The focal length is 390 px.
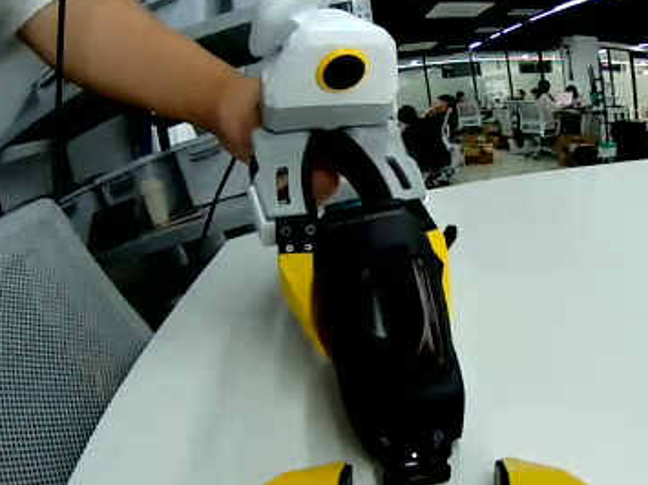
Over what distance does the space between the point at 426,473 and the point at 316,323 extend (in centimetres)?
7.9

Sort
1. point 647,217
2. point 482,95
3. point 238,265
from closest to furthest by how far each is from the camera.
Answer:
point 647,217
point 238,265
point 482,95

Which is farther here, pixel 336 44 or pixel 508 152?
pixel 508 152

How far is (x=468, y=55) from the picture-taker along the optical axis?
16.749ft

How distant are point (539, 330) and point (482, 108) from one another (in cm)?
566.8

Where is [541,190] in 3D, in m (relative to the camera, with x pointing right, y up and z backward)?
(0.270, 0.072, -0.431)

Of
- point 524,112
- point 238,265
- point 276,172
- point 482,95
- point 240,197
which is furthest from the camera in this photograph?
point 482,95

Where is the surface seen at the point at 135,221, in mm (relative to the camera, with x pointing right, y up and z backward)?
(-651, 83, -1213)

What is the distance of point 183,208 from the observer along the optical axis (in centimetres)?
135.4

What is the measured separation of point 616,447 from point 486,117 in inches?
226.99

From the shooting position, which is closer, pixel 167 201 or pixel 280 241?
pixel 280 241

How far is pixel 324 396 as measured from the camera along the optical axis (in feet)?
0.580

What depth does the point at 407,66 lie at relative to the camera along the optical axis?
5.344 m

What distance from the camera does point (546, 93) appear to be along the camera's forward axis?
14.418 ft

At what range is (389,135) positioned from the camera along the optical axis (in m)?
0.237

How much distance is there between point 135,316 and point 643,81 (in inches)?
253.97

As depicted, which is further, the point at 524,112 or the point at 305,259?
the point at 524,112

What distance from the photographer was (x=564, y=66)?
447.8 cm

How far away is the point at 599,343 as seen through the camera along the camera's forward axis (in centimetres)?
14.7

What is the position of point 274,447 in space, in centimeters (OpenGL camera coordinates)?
(-2.6, -8.7, -15.1)

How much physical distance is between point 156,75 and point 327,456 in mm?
307

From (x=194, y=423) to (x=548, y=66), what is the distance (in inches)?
247.75

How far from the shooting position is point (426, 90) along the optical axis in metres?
5.273
